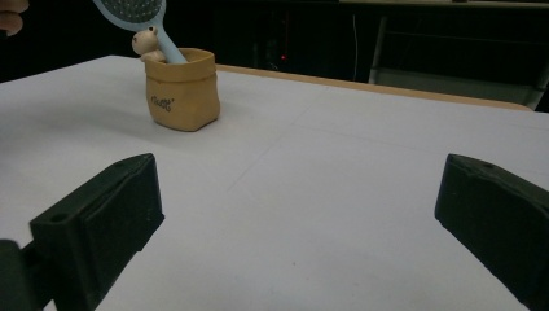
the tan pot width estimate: 7.6 cm
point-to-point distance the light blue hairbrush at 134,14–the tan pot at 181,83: 10.5 cm
